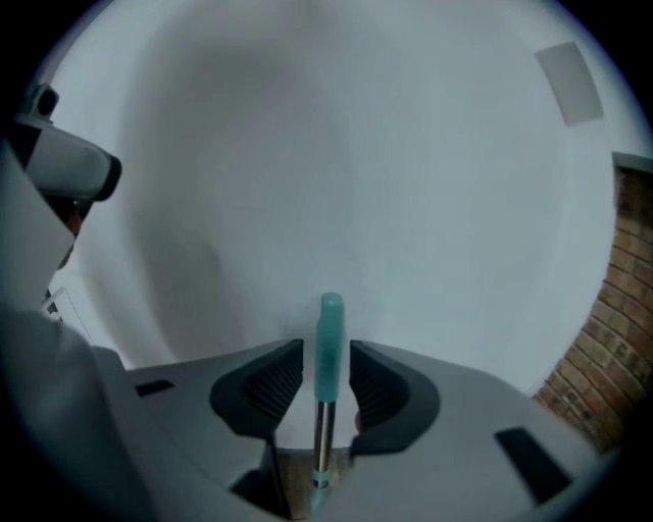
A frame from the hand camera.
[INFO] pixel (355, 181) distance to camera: 10.5 cm
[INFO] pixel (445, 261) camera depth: 13.2 cm
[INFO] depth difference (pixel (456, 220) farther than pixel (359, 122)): 3.0 cm
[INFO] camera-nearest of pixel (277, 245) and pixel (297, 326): pixel (277, 245)
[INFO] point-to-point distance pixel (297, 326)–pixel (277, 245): 7.9 cm
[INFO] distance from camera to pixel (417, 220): 11.7 cm
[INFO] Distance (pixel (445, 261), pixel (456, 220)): 4.2 cm
